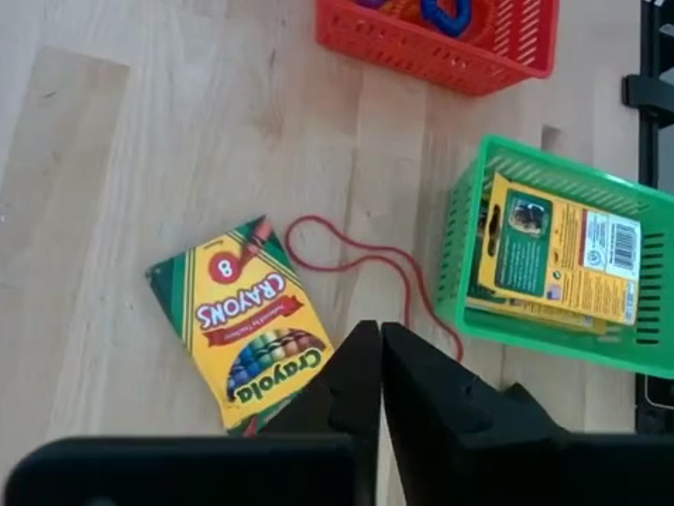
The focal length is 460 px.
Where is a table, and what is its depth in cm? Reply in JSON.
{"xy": [55, 183], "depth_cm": 24.3}
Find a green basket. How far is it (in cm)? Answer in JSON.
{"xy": [561, 267], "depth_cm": 27.7}
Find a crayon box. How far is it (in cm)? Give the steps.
Location: (247, 323)
Edges: (192, 353), (306, 297)
Apparent size = sqrt((306 - 192)^2 + (353 - 297)^2) = 127 px
True size: about 6.7 cm
Depth = focal length * true size / apparent size = 460 * 6.7 / 127 = 24.3 cm
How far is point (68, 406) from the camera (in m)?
0.230
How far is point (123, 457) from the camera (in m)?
0.035
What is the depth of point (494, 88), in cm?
29.6
